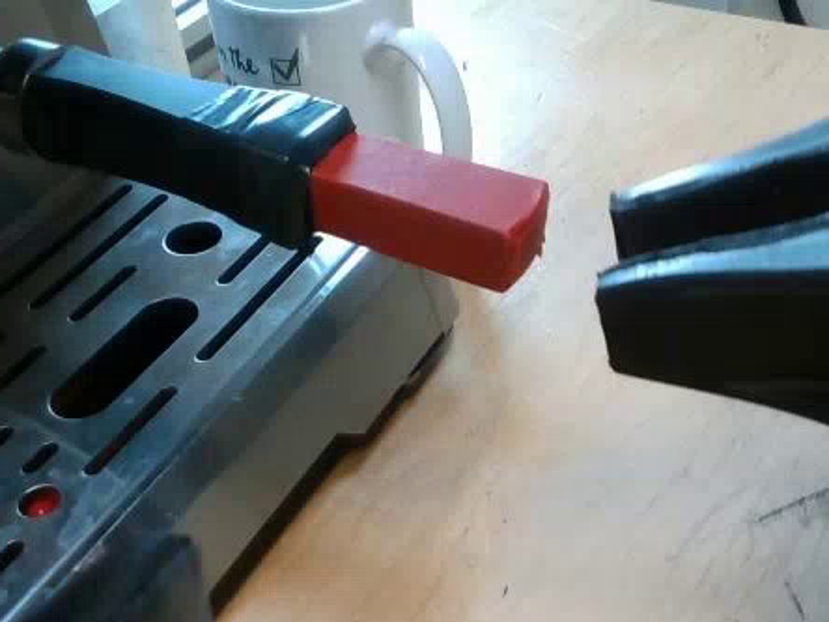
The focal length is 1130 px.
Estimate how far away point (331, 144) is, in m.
0.234
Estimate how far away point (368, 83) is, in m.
0.448
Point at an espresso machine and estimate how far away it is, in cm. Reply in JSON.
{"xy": [135, 365], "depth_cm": 34.4}
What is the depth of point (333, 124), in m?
0.236
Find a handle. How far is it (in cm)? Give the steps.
Location: (413, 43)
Edges: (381, 25), (471, 132)
Apparent size = √((471 - 381)² + (132 - 25)²) = 140 px
Real size ≈ 5.4 cm
Distance = focal length × real size / apparent size = 1130 × 5.4 / 140 = 43.6 cm
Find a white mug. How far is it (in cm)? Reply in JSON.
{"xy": [346, 6], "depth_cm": 42.4}
